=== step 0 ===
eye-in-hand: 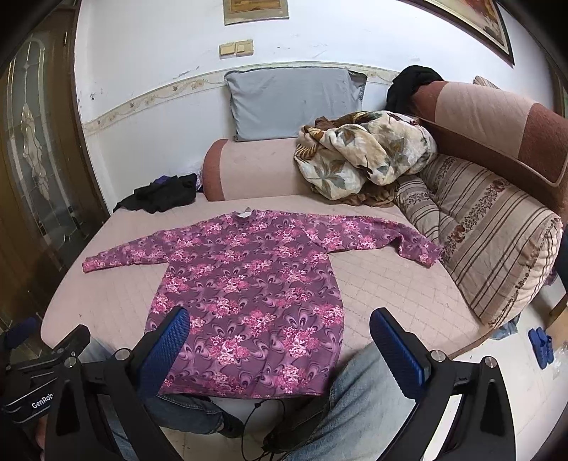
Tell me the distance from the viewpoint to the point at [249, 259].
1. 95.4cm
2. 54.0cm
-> 2
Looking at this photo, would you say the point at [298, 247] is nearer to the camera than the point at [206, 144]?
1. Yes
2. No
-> 1
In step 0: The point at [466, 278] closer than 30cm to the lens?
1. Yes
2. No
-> 2
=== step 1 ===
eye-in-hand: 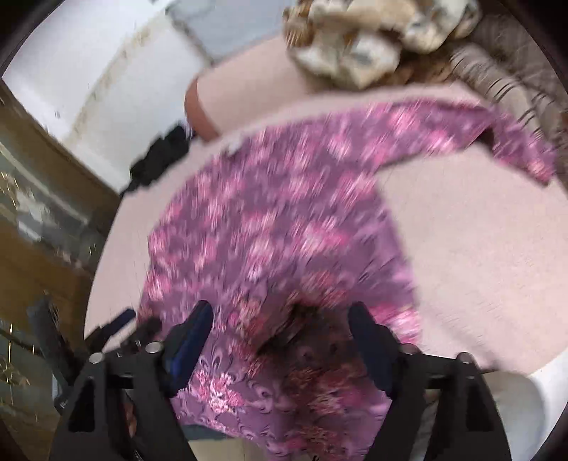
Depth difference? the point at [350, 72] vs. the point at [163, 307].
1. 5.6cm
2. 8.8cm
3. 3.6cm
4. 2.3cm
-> 1
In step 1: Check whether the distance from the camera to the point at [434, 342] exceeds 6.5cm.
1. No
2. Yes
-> 2
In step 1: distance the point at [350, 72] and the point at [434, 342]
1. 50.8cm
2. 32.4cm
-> 1
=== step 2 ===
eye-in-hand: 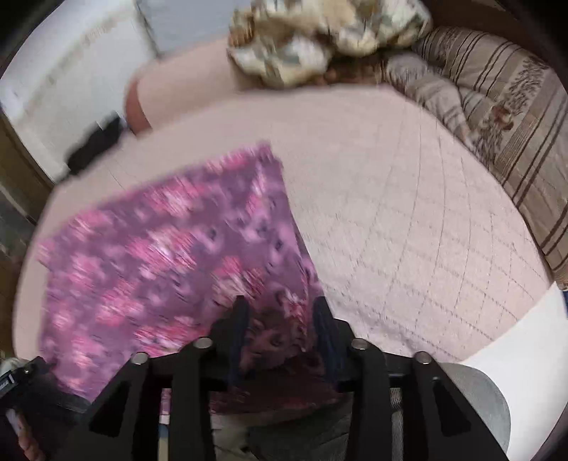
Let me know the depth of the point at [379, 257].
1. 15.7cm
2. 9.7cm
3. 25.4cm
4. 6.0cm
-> 1
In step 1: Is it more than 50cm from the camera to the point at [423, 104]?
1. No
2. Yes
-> 1
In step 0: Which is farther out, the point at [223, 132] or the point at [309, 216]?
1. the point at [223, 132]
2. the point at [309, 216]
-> 1
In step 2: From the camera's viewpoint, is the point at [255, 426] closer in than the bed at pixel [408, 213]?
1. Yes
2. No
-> 1
